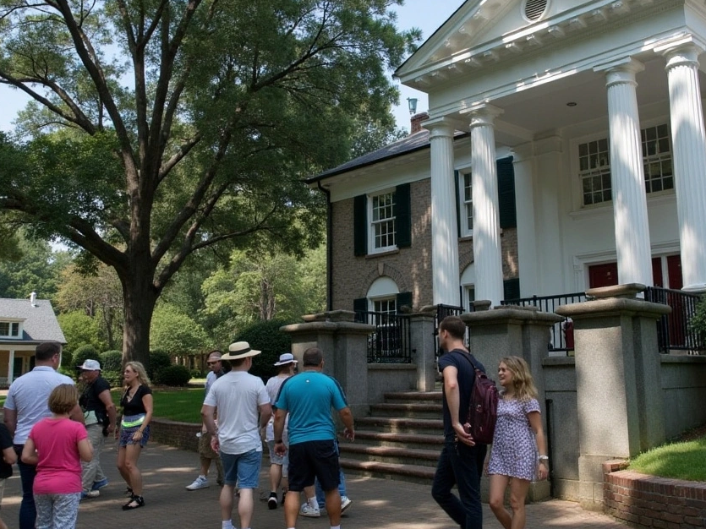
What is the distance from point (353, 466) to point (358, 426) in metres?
1.55

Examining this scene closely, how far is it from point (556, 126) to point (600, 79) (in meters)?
2.78

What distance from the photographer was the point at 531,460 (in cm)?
554

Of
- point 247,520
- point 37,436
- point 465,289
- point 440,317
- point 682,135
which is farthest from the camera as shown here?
point 465,289

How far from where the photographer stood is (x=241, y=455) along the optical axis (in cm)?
667

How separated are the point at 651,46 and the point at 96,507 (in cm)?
1197

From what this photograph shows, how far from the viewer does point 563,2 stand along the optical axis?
47.1ft

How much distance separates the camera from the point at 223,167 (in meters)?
21.6

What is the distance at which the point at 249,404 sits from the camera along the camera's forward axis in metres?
6.83

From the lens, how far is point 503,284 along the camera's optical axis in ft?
57.0

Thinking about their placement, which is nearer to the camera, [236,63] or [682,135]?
[682,135]

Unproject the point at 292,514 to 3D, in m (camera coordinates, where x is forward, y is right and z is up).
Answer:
(6.31, -0.53, -2.24)

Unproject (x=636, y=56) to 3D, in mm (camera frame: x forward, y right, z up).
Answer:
(13121, 5426, 3994)

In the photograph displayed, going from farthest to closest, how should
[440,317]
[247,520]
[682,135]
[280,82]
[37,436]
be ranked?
[280,82], [440,317], [682,135], [247,520], [37,436]

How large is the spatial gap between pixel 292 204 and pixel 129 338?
22.5 ft

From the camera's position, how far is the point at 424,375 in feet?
45.1

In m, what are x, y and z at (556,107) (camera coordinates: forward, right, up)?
(16.04, 4.74, 3.65)

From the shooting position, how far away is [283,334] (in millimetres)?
17426

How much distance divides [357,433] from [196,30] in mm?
13843

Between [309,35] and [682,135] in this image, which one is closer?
[682,135]

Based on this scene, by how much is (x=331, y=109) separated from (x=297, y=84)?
53.0 inches

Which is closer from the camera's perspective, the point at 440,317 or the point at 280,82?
the point at 440,317

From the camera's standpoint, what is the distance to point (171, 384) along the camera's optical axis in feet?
104
